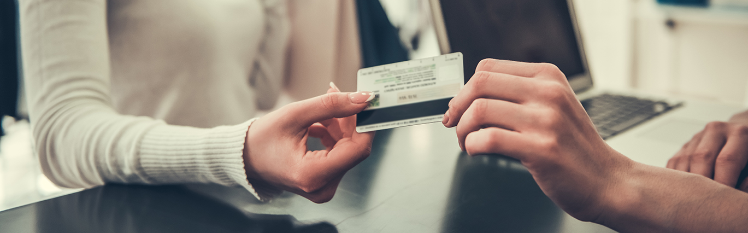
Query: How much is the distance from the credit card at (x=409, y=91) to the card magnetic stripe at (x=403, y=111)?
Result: Approximately 18 mm
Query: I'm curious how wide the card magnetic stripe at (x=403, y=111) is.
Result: Approximately 12 mm
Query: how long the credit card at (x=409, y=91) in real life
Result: Approximately 94 mm
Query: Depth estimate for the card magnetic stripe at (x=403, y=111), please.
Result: Approximately 375 mm
